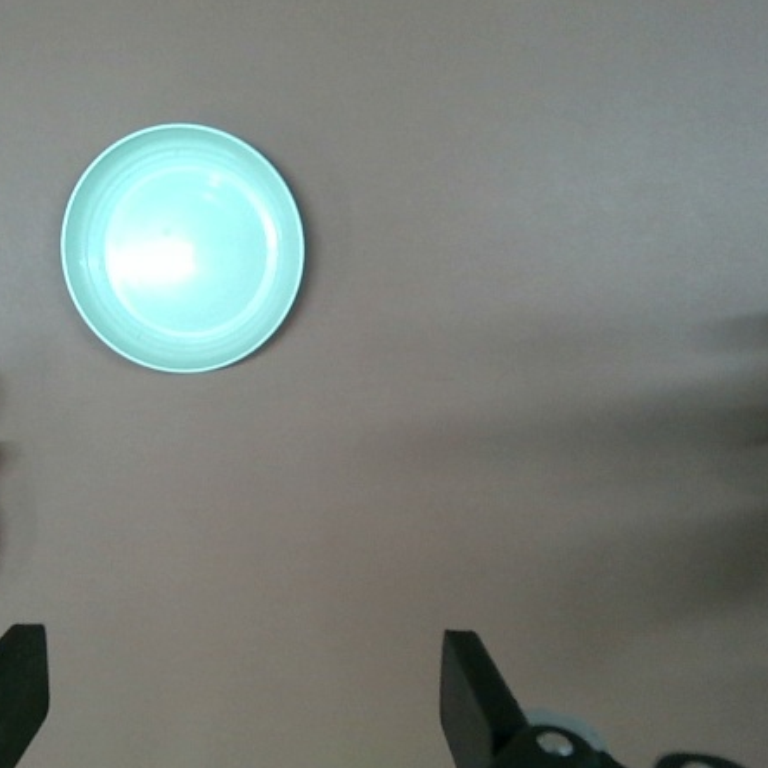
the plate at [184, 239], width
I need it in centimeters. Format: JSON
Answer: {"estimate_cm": 19.9}
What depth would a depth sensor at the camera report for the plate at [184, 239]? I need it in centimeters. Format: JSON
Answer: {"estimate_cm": 56.3}
